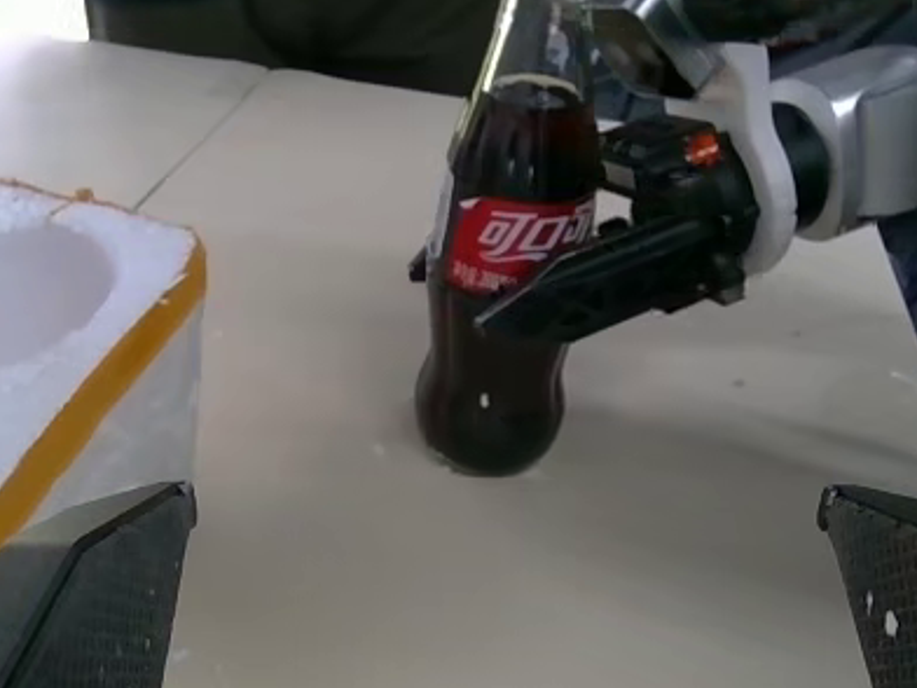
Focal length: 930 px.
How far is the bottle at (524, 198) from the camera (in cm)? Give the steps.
True size ≈ 4.7 cm
Endpoints: (445, 185), (592, 210)
Size in pixels = √((592 − 445)² + (210 − 185)²) = 149 px
Distance = focal length × true size ÷ size in pixels = 930 × 4.7 ÷ 149 = 29.3 cm
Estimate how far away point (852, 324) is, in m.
0.45
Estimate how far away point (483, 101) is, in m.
0.28
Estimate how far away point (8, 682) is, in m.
0.06
